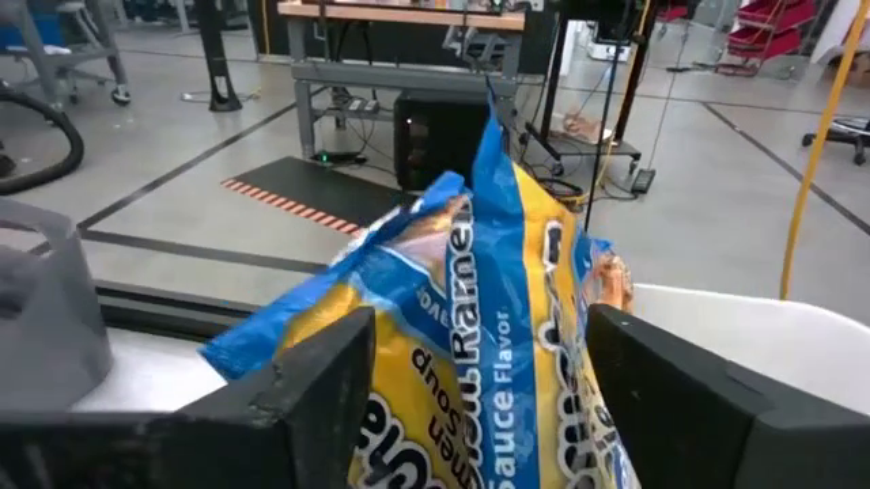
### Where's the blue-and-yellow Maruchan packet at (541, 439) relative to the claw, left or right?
right

